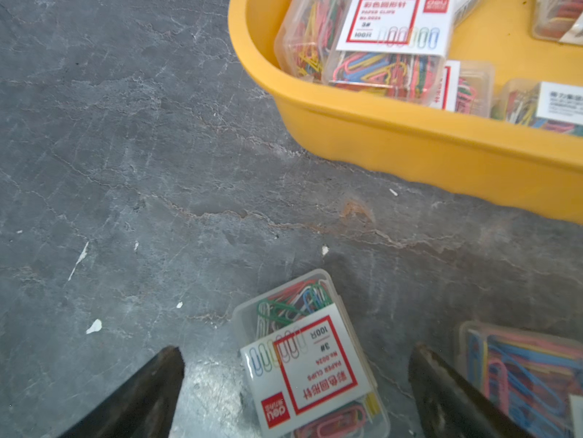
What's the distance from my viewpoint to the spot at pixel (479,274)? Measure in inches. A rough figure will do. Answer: ~5in
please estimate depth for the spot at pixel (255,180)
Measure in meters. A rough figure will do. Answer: ~0.16m
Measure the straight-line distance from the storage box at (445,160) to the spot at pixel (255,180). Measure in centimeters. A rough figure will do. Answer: ~11cm
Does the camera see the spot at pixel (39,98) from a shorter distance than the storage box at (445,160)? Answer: Nope
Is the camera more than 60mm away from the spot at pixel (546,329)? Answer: Yep
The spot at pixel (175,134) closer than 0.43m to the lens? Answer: Yep
